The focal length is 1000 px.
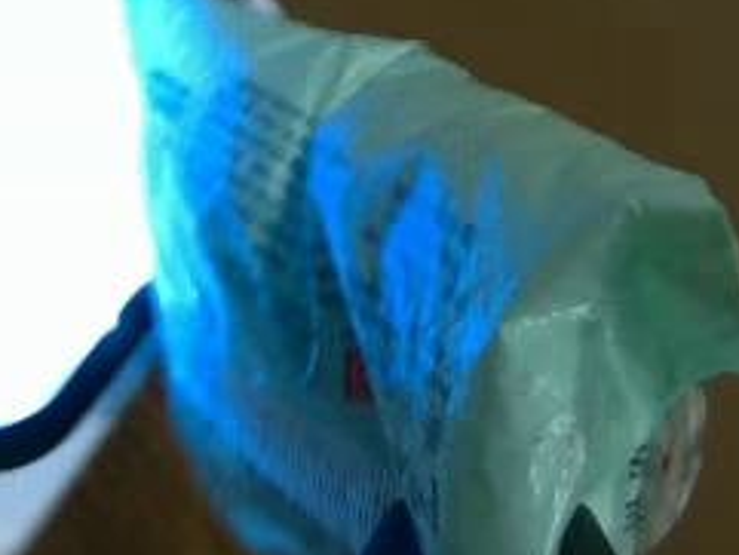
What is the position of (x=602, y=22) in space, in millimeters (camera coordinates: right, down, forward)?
(61, -66, 249)

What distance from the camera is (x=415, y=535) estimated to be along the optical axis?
0.276 feet

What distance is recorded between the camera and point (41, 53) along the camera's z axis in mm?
143

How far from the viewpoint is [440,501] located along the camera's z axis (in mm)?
77

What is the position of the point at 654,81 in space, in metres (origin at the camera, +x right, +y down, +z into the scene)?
(0.076, -0.052, 0.255)

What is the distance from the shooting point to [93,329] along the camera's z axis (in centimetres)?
15.5

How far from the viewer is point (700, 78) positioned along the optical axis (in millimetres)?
249

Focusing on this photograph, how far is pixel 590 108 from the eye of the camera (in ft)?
0.887

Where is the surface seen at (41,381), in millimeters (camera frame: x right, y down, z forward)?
(-46, 14, 151)

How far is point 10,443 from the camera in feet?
0.489

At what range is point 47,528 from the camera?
0.237 m

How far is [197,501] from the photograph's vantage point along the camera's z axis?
0.900ft
